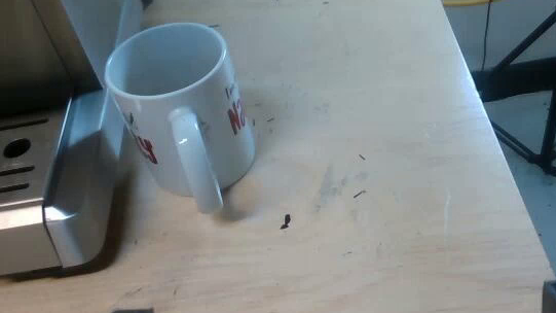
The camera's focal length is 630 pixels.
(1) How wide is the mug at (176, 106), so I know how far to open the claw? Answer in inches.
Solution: 3.1 in or so.
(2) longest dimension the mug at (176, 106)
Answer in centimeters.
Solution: I'd guess 12.3 cm.
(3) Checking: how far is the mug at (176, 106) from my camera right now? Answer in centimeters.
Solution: 39.8 cm or so.
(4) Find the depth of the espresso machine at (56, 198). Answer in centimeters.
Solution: Roughly 39.8 cm from the viewpoint.
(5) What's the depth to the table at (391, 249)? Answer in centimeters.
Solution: 41.4 cm, roughly.
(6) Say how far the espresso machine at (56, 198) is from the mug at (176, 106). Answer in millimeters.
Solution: Straight line: 95 mm.
